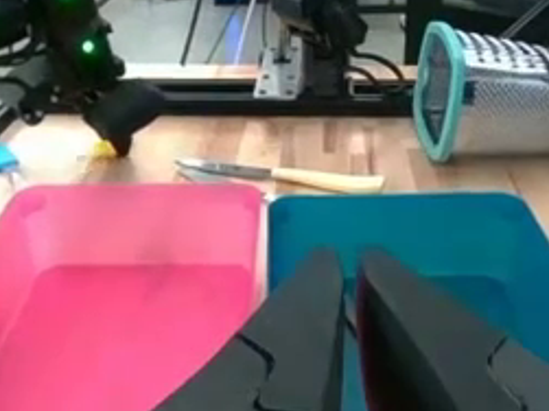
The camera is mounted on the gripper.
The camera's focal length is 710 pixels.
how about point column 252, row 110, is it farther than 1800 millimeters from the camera no
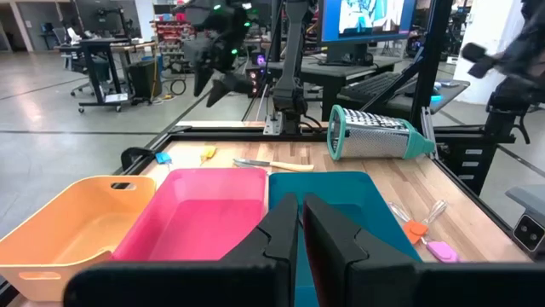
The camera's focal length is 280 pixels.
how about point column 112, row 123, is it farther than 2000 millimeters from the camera yes
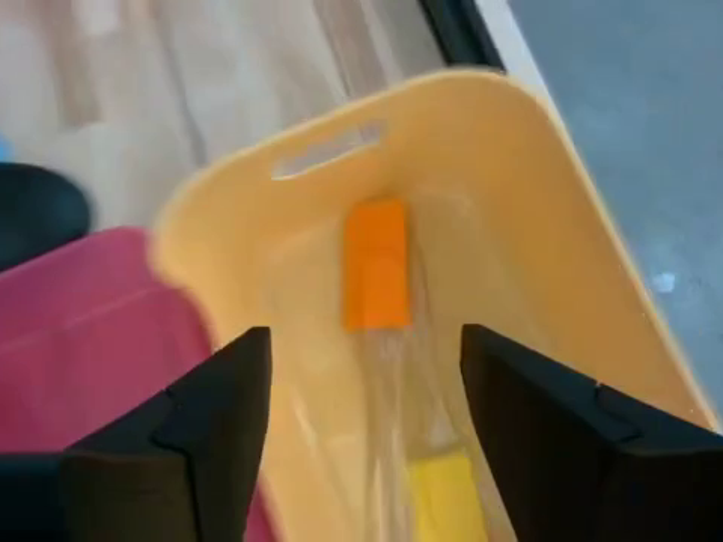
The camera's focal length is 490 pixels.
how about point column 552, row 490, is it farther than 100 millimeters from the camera no
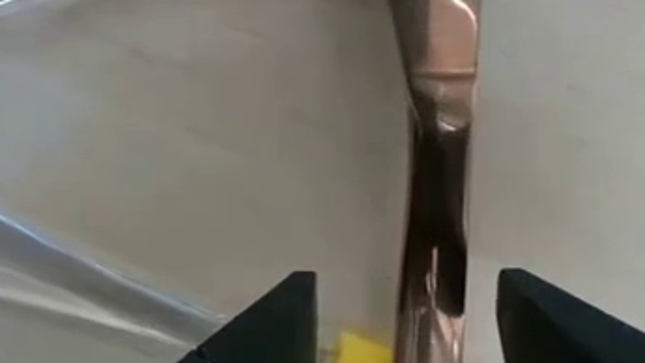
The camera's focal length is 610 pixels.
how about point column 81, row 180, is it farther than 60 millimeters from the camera yes
